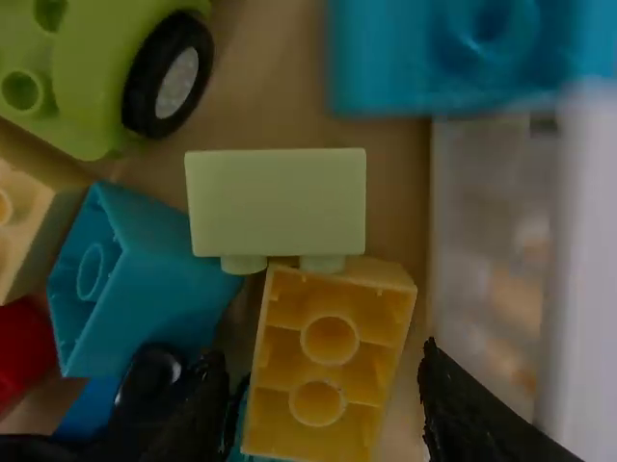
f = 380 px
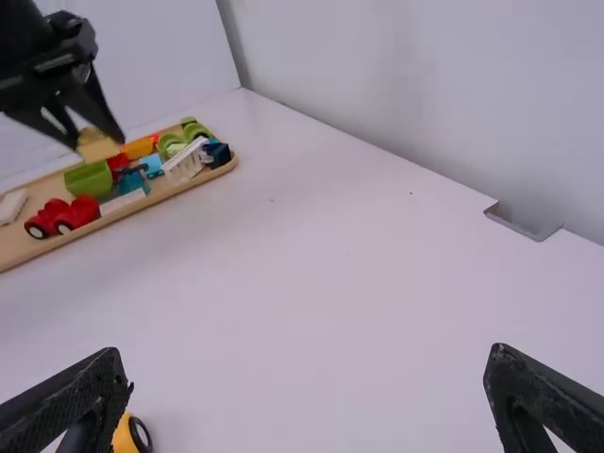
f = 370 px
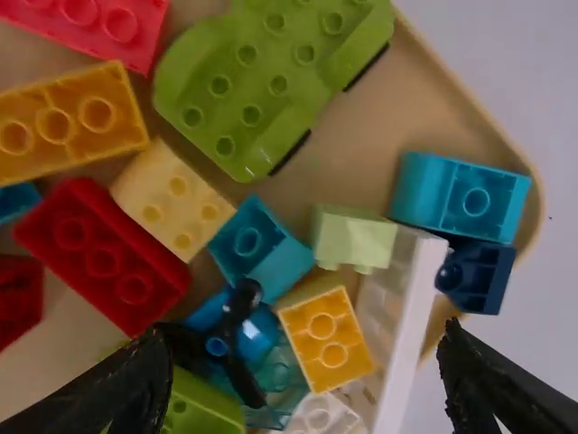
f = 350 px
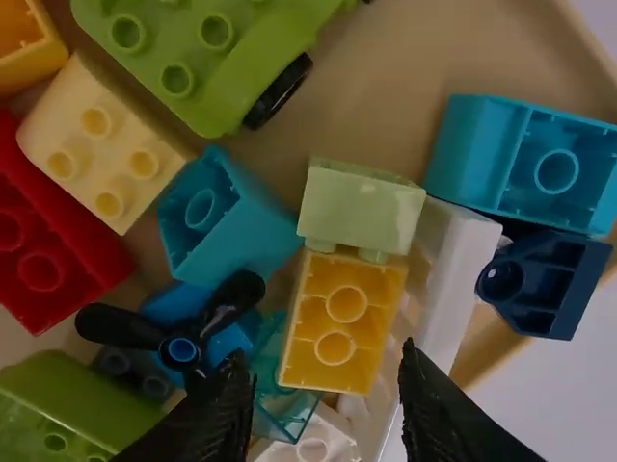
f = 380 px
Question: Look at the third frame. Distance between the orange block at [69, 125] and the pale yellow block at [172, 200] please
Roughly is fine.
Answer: Around 5 centimeters.

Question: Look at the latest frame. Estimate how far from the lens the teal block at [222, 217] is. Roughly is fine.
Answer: Around 11 centimeters.

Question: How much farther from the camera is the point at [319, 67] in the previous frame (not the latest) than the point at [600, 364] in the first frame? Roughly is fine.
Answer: 8 centimeters.

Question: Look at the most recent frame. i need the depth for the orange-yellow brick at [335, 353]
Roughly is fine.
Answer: Around 12 centimeters.

